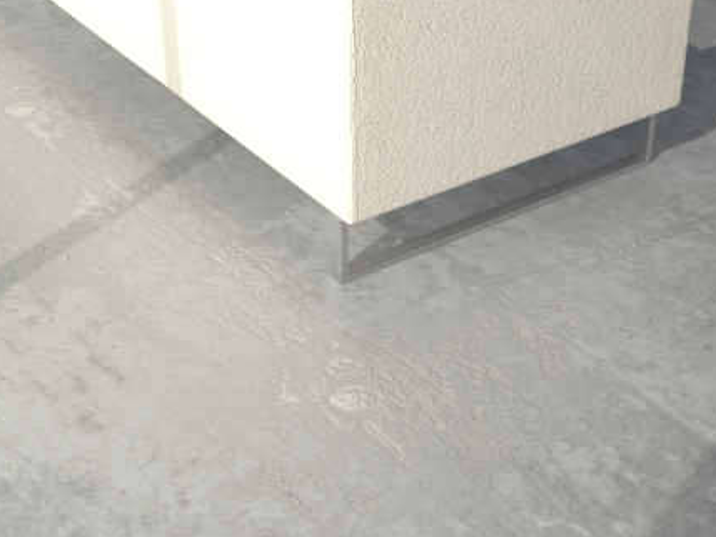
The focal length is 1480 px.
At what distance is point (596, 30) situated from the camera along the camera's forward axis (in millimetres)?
2656

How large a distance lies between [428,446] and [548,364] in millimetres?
293

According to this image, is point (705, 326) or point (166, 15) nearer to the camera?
point (705, 326)

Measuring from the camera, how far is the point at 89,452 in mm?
2279

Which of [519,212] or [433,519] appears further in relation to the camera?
[519,212]

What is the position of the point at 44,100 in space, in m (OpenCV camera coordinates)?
(-0.66, -0.35, 3.23)

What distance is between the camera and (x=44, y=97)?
325cm

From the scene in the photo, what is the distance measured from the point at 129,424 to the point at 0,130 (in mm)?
1015

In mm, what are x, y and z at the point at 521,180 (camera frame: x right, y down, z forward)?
(328, -176, 2957)

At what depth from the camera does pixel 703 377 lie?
2.41 m

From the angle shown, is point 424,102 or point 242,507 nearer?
point 242,507

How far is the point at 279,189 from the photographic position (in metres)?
2.93

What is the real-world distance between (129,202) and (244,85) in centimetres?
38

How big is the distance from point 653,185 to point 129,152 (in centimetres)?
106

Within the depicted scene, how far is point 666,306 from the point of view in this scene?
2588mm

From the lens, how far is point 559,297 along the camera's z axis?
8.58 feet

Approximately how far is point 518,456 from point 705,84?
1393mm

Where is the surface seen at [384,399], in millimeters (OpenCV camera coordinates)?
(44, 210, 2377)

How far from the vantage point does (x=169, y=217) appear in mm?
2840

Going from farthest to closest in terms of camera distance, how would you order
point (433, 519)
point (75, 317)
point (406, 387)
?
1. point (75, 317)
2. point (406, 387)
3. point (433, 519)

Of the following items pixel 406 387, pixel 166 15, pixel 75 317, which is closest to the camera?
pixel 406 387

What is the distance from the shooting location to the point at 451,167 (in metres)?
2.60

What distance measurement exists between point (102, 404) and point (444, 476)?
0.56 meters
